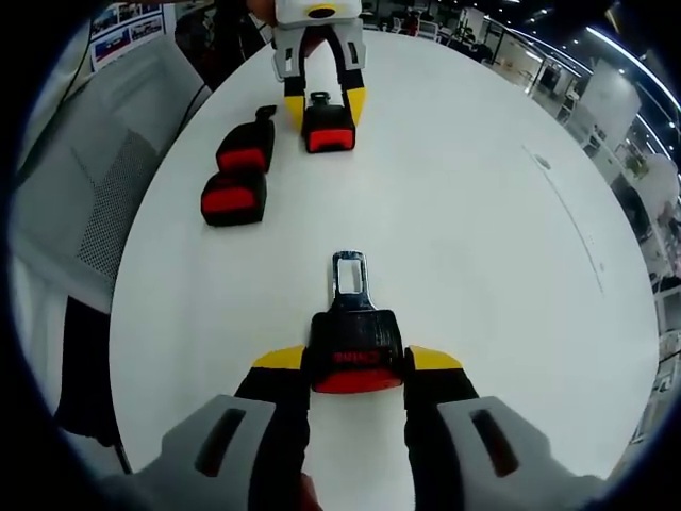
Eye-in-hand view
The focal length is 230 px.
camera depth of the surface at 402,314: 6 in
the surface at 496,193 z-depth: 9 in
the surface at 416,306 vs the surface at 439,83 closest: the surface at 416,306
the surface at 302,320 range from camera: 6 in
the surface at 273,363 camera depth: 3 in
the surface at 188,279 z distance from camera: 6 in
